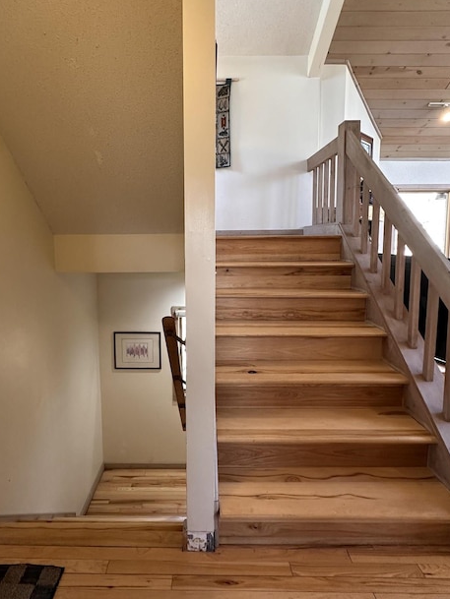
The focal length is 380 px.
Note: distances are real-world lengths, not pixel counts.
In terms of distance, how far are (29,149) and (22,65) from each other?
0.48m

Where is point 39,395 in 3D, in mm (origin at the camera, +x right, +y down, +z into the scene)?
(-1263, 647, 2537)

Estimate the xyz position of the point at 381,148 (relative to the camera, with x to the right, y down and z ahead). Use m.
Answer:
(1.91, -1.88, 4.71)

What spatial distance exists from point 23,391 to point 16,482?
19.5 inches

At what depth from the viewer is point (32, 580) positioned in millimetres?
1338

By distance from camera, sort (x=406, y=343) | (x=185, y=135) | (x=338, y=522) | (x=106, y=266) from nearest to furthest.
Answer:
(x=185, y=135) < (x=338, y=522) < (x=406, y=343) < (x=106, y=266)

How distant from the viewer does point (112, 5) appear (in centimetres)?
146

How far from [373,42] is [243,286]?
276cm

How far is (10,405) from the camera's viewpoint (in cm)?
209

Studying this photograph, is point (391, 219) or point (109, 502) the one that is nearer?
point (391, 219)

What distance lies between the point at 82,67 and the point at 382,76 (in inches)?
129

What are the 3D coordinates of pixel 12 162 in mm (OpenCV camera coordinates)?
(-1226, -792, 2039)

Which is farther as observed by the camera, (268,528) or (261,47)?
(261,47)

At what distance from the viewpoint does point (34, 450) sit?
8.01 ft

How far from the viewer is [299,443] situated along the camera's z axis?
1696 mm

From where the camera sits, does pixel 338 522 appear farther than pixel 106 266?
No

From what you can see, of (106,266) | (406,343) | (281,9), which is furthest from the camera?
(281,9)

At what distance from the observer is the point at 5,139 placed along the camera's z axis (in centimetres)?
194

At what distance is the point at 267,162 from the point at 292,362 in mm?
2612

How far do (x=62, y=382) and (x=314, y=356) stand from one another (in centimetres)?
200

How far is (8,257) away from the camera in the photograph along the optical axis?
6.62 feet

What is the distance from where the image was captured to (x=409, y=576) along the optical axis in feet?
4.74

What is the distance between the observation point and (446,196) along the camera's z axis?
5.07m
